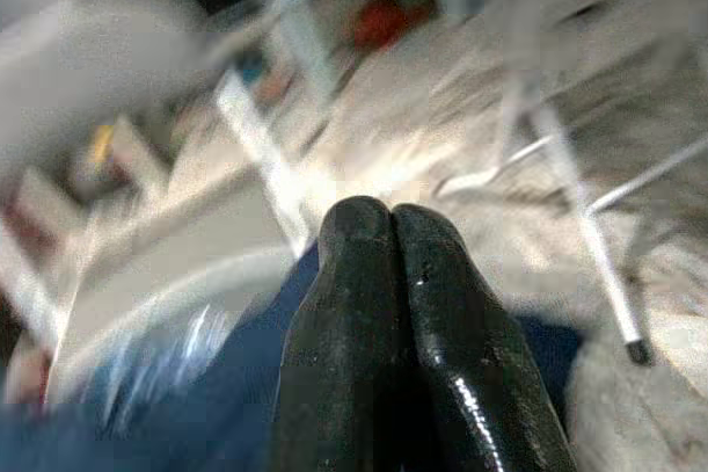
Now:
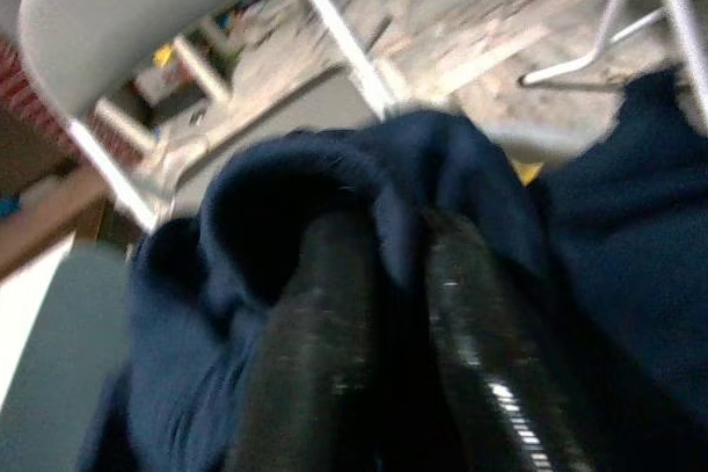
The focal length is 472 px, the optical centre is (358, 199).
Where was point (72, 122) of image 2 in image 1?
out of view
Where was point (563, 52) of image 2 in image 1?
[477, 165]
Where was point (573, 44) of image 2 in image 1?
[486, 158]
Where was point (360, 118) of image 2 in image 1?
[270, 221]
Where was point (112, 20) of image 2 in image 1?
[36, 114]
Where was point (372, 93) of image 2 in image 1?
[285, 197]
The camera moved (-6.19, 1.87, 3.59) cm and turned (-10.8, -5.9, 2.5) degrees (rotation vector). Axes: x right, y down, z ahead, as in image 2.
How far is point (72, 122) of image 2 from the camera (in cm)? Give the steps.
In image 1: out of view, so can't triangulate
Depth by eye ≈ 72.0 cm
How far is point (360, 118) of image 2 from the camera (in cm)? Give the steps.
In image 1: (270, 221)
Lens distortion: small
Corrected for the turn = (270, 221) rotated by (10.8, 5.9, -2.5) degrees = (318, 135)
Shift in x = 318 - 360 = -42 px
Pixels from centre = 318 - 358 = -40 px
Depth = (focal length * move right - pixels from centre * move ahead) / shift = (472 * (-6.19) - (-40) * 3.59) / (-42) = (-2921.68 - (-143.6)) / (-42) = -2778.08 / (-42) = 66.1 cm
